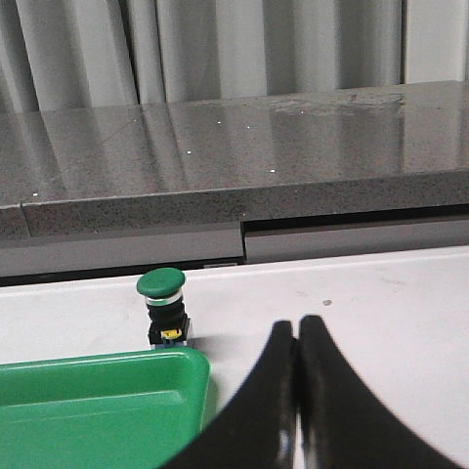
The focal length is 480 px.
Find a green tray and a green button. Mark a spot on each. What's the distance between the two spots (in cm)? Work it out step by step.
Green tray: at (116, 410), depth: about 36.7 cm
Green button: at (162, 282), depth: about 38.4 cm
Difference in the image plane: about 9.9 cm
Depth difference = 38.4 - 36.7 = 1.7 cm
Distance = sqrt(difference in the image plane^2 + depth difference^2) = sqrt(9.9^2 + 1.7^2) = 10.0 cm
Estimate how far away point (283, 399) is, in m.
0.079
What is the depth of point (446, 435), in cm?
32.8
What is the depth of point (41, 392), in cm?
37.8
